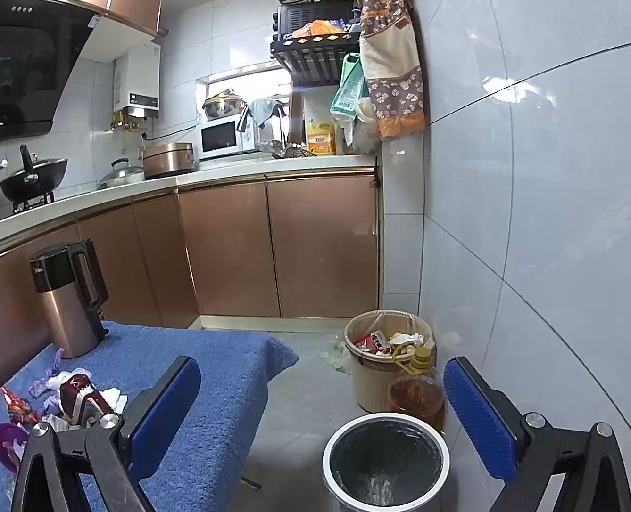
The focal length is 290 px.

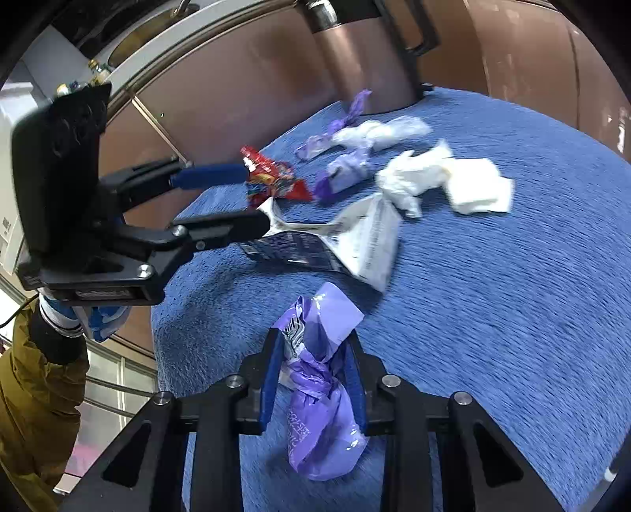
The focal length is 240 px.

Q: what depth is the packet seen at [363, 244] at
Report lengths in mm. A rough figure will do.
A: about 133mm
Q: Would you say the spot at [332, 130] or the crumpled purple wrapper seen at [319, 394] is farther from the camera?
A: the spot at [332, 130]
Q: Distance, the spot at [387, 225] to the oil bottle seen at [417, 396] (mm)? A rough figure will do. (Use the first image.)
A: about 571mm
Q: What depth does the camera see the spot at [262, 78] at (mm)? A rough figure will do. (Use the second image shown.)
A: about 369mm
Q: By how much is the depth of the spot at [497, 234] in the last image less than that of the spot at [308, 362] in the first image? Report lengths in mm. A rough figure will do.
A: 1012mm
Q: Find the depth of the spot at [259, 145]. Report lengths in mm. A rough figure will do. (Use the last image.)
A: about 464mm
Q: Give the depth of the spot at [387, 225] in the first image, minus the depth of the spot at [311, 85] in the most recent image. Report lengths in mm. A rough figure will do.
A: 563mm
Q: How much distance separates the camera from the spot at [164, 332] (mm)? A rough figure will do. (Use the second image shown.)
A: about 239mm
